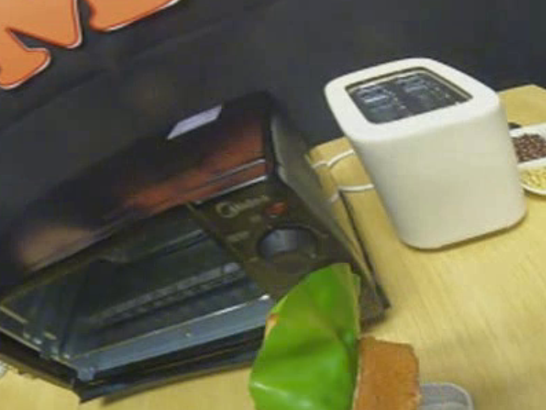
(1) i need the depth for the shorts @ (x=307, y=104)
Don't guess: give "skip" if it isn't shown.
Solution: skip
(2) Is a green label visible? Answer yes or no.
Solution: no
(3) How far back from the lens is the white pop-up toaster @ (x=431, y=157)? Don't guess: give "skip" if it isn't shown.
Solution: 310 mm
(4) From where the camera is, is the point at (x=238, y=409) the more distant one compared to the point at (x=286, y=187)? Answer yes or no.
Solution: yes
(5) How far does the camera sit from the point at (x=394, y=255)?
Solution: 403 mm
